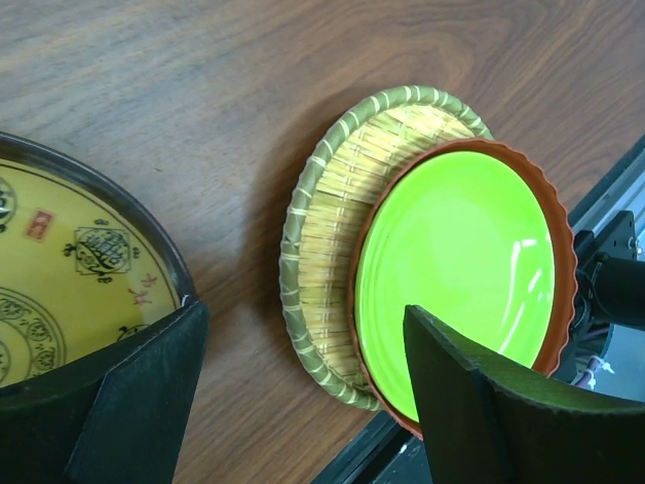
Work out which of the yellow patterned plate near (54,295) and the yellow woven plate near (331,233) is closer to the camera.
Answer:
The yellow patterned plate.
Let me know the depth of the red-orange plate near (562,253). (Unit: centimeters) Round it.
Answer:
Close to 26 centimeters.
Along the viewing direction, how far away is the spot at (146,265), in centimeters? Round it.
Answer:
I'd say 15 centimeters.
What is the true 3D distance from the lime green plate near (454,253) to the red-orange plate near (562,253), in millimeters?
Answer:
Somewhere around 85 millimeters.
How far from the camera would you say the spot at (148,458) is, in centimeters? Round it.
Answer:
Roughly 10 centimeters.
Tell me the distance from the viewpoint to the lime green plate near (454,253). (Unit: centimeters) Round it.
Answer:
23 centimeters.
